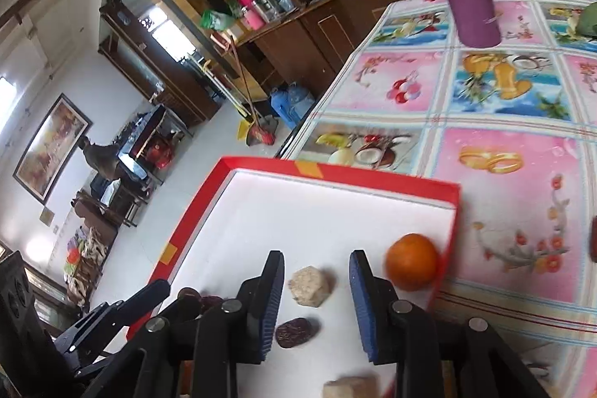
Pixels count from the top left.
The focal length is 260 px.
width of the chunk seen at x=309, y=287 (centimetres) = 2.7
nearer the camera, the orange seen at x=411, y=260 or the chunk seen at x=309, y=287 = orange
real distance the chunk seen at x=309, y=287 to the orange seen at x=411, y=260 (centimetres) = 6.8
